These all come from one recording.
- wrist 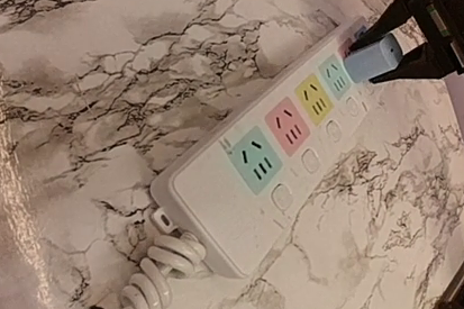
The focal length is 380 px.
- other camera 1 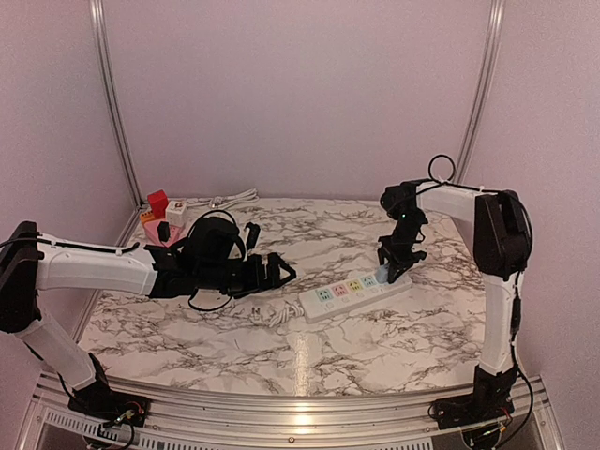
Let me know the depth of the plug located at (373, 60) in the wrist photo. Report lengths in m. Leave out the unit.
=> 0.329
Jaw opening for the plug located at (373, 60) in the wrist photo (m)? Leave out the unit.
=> 0.029
